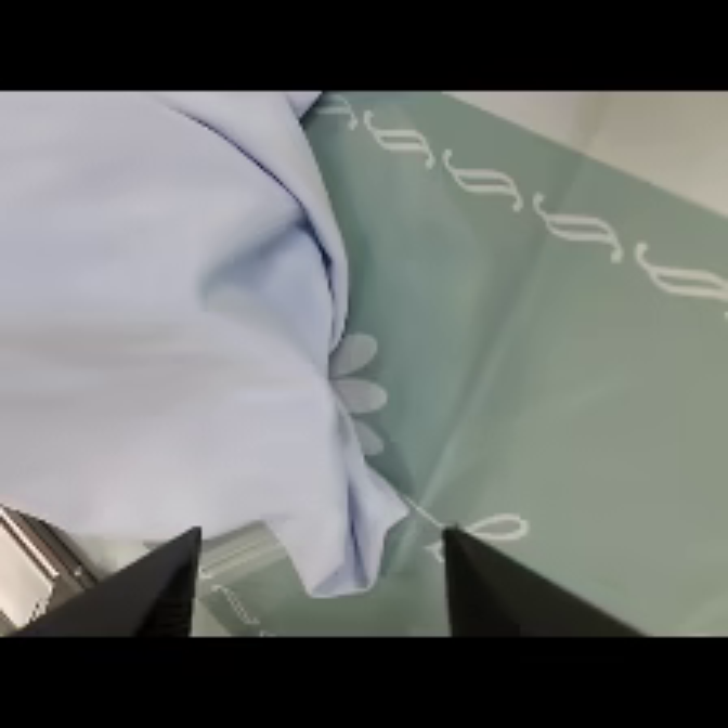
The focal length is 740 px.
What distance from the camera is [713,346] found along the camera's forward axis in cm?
20.1

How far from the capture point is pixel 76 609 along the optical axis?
0.464 ft

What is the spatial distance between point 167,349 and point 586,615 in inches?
6.33

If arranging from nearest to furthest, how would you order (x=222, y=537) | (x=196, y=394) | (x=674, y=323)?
1. (x=674, y=323)
2. (x=196, y=394)
3. (x=222, y=537)

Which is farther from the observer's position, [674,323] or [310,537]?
[310,537]

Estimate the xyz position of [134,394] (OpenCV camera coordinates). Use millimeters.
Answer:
(-66, -4, 270)

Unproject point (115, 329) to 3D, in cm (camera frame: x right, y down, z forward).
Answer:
(-6.7, -2.5, 25.0)

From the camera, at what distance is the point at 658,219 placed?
7.98 inches

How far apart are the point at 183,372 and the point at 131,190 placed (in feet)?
0.207

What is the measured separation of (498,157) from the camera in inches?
8.92

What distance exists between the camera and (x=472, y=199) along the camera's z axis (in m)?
0.235

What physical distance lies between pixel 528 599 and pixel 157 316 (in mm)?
150

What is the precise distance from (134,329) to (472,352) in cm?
11.3

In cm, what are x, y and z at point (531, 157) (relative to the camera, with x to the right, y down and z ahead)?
(6.4, -7.3, 22.0)

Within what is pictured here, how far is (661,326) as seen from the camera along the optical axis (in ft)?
0.684

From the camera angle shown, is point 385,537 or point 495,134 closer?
point 495,134

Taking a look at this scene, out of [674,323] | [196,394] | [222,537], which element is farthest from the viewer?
[222,537]

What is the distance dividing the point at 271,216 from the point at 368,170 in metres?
0.039

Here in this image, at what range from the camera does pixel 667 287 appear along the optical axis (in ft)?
0.673

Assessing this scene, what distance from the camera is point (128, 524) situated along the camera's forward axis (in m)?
0.309

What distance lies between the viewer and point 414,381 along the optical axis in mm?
265

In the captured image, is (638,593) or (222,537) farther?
(222,537)
